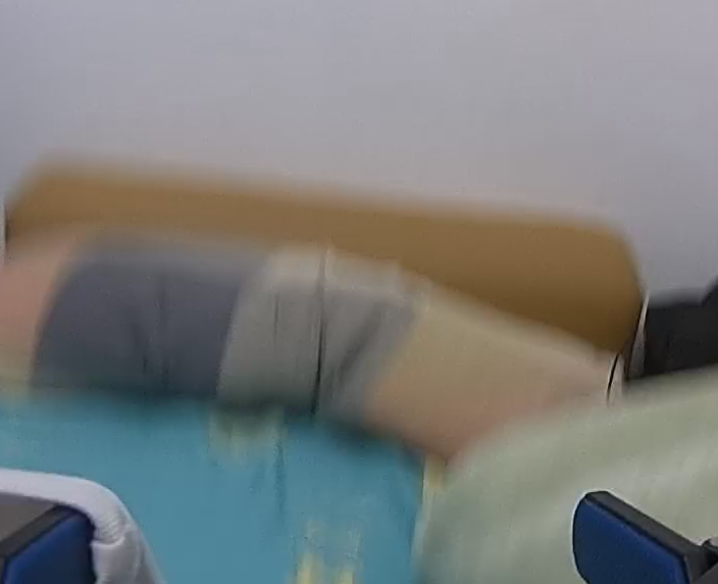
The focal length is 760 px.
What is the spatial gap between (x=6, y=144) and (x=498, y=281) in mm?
731

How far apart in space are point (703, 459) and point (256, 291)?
1.443ft

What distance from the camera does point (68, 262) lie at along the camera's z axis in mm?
670

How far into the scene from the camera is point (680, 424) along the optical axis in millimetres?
336

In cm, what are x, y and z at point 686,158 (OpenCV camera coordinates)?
(42.5, -17.7, 91.1)

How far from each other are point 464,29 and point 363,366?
0.517 meters

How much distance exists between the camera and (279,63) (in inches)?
38.11

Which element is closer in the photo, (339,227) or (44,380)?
(44,380)

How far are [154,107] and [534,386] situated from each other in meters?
0.650

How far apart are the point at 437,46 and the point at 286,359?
1.681 ft

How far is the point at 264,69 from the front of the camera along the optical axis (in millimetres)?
971

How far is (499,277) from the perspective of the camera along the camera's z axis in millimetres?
905

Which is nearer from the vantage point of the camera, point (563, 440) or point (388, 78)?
point (563, 440)

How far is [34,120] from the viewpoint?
1020 millimetres

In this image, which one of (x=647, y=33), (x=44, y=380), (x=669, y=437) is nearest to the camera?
(x=669, y=437)

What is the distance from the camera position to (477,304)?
2.918 ft

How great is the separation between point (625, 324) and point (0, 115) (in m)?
0.924

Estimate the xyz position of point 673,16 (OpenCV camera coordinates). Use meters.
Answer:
(0.414, -0.367, 0.895)

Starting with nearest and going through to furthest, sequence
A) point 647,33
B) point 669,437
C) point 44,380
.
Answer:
1. point 669,437
2. point 44,380
3. point 647,33

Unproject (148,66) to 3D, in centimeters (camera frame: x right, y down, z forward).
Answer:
(-28.9, -31.4, 99.2)

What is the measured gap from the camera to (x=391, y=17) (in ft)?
3.096

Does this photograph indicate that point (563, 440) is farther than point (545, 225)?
No

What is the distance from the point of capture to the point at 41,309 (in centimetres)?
61.9
